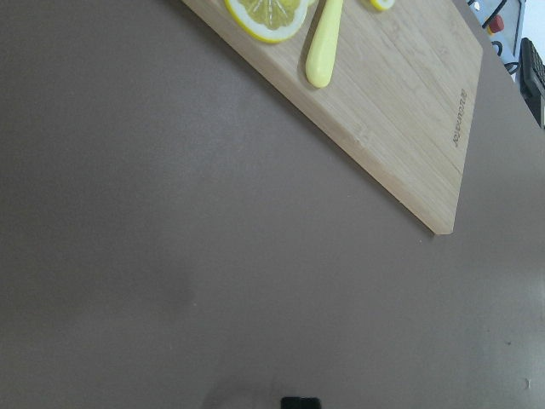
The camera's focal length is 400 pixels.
which nearer point <493, 299> vs point <223, 98> = point <223, 98>
true distance point <268, 294> to point <223, 98> (centimeters) = 12.2
lens-to-point <333, 306> distance (centimeters) = 27.8
